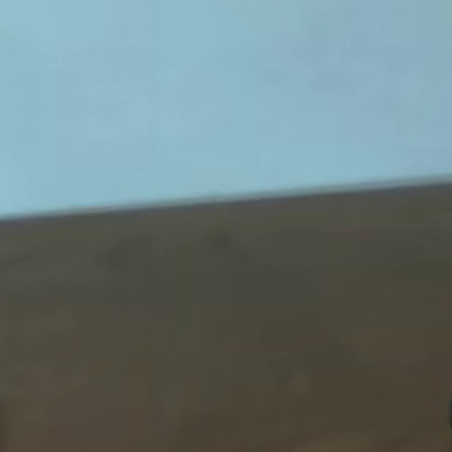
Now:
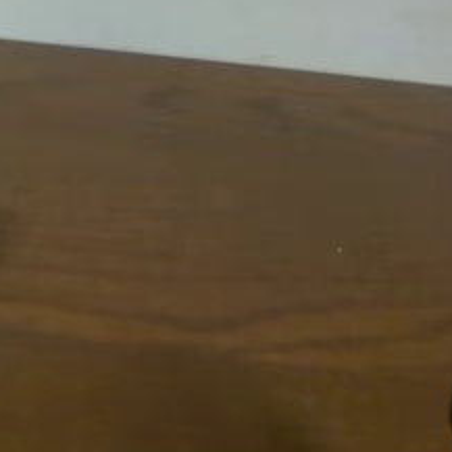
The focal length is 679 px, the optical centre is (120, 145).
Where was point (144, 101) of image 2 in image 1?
[110, 260]
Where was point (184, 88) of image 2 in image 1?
[144, 239]
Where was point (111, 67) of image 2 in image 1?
[76, 231]
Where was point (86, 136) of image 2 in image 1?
[62, 308]
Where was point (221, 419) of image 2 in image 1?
out of view
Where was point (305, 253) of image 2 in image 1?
[272, 388]
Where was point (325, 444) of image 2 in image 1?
out of view
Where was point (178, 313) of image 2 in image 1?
out of view
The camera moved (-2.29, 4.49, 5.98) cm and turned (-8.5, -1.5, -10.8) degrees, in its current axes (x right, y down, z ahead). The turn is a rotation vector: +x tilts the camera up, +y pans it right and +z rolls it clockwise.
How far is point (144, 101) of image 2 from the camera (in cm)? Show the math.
In image 1: (110, 260)
Lens distortion: small
Corrected for the turn = (110, 260) rotated by (8.5, 1.5, 10.8) degrees = (116, 157)
Disparity in y = 157 − 101 = 56 px
Pixels from centre = 157 − 145 = 12 px
Depth = (focal length × move down − pixels from centre × move ahead) ÷ disparity = (679 × 4.49 − 12 × 5.98) ÷ 56 = (3048.71 − 71.76) ÷ 56 = 2976.95 ÷ 56 = 53.2 cm
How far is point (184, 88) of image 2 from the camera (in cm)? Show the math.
In image 1: (144, 239)
Lens distortion: small
Corrected for the turn = (144, 239) rotated by (8.5, 1.5, 10.8) degrees = (153, 143)
Disparity in y = 143 − 88 = 55 px
Pixels from centre = 143 − 145 = -2 px
Depth = (focal length × move down − pixels from centre × move ahead) ÷ disparity = (679 × 4.49 − (-2) × 5.98) ÷ 55 = (3048.71 − (-11.96)) ÷ 55 = 3060.67 ÷ 55 = 55.6 cm
